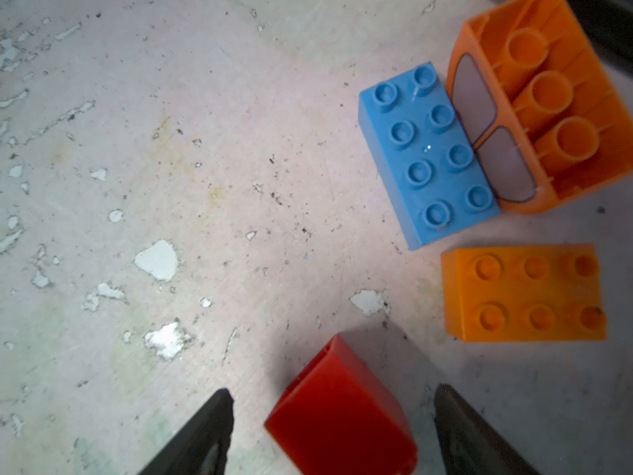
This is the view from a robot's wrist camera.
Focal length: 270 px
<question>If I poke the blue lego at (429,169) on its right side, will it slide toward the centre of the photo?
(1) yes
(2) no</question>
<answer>1</answer>
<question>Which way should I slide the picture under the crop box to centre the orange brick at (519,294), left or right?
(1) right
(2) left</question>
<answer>2</answer>
